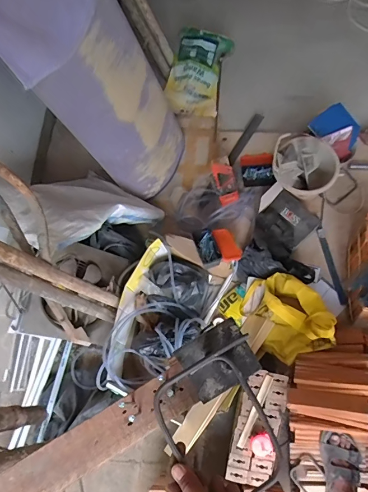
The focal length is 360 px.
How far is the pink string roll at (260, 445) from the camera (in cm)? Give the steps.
Edges: (262, 432), (262, 458)
Physical span ≈ 7.9 cm
Apparent span = 458 − 432 = 26 px
Distance = focal length × physical span ÷ apparent span = 360 × 7.9 ÷ 26 = 109.4 cm
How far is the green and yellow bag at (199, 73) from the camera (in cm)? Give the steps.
Edges: (208, 31), (187, 115)
Physical span ≈ 39.9 cm
Apparent span = √((208 − 187)² + (115 − 31)²) = 87 px
Distance = focal length × physical span ÷ apparent span = 360 × 39.9 ÷ 87 = 165.1 cm
